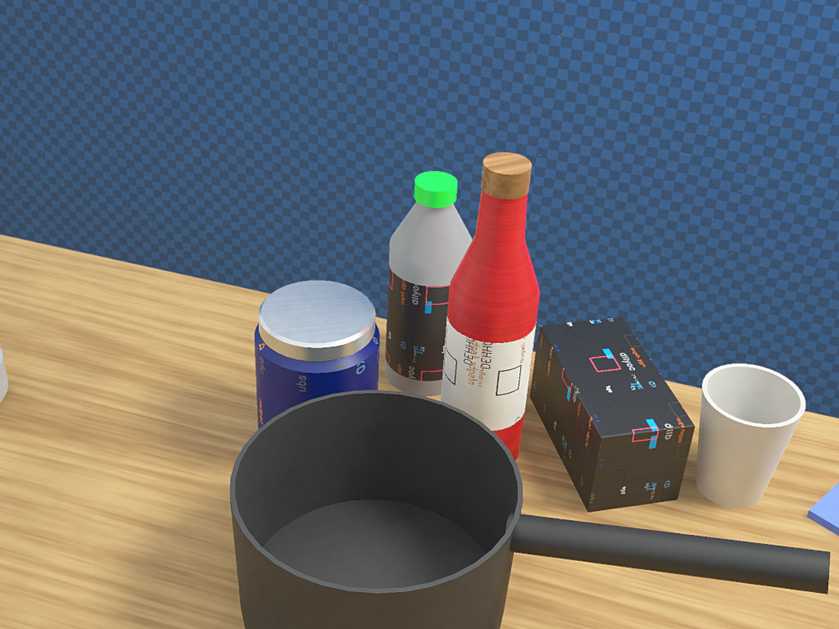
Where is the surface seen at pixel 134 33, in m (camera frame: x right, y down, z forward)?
(-0.320, -0.316, 1.300)

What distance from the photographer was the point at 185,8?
4.145 ft

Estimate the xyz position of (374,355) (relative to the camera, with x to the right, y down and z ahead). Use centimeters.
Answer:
(-3.0, 2.7, 78.1)

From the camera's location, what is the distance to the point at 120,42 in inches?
51.67

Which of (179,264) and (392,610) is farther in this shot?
(179,264)

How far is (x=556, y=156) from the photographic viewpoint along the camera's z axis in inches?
48.22

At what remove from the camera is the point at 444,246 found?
823mm

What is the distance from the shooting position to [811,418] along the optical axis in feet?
2.921

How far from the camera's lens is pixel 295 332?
29.80 inches

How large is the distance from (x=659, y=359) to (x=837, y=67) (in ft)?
1.274

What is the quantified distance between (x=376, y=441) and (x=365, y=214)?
0.611 m

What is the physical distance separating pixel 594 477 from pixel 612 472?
1.3 centimetres

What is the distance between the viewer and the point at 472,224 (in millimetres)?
1302

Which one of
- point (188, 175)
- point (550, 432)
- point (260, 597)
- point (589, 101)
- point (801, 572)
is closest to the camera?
point (801, 572)

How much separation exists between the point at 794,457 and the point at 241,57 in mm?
745

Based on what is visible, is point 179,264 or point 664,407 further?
point 179,264

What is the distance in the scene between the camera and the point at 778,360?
127.7cm
